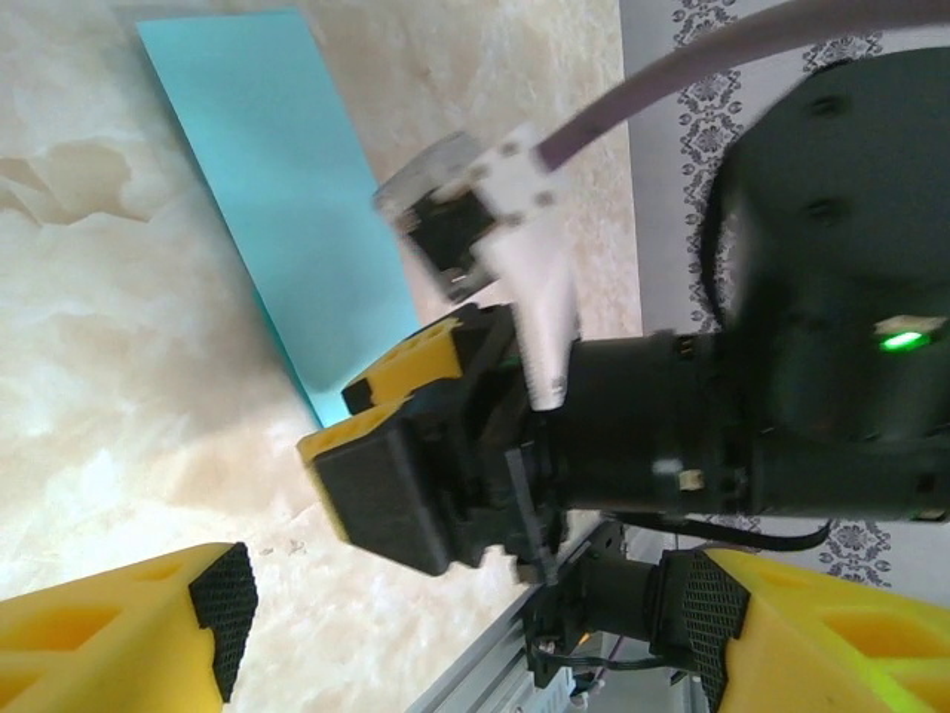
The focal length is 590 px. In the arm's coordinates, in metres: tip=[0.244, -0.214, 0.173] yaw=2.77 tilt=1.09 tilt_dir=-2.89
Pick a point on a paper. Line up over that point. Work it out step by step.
Paper: pixel (245, 77)
Spot straight below the gripper: (36, 493)
Gap right in the picture ≈ 0.065 m
Gap up in the picture ≈ 0.167 m
Picture right, in the arm's axes = (cos(yaw), sin(yaw)) = (cos(2.77), sin(2.77)) = (-0.932, 0.363)
Picture up, in the arm's axes = (-sin(yaw), cos(yaw)) = (-0.363, -0.932)
Move = gap right · picture right + gap up · picture up = 0.065 · (-0.932, 0.363) + 0.167 · (-0.363, -0.932) = (-0.121, -0.132) m
Goal = tip + move = (0.244, -0.214) + (-0.121, -0.132) = (0.123, -0.346) m
Length of the move = √((-0.121)² + (-0.132)²) = 0.179 m
Already lined up (within 0.02 m)? 0.179 ≥ 0.02, so no
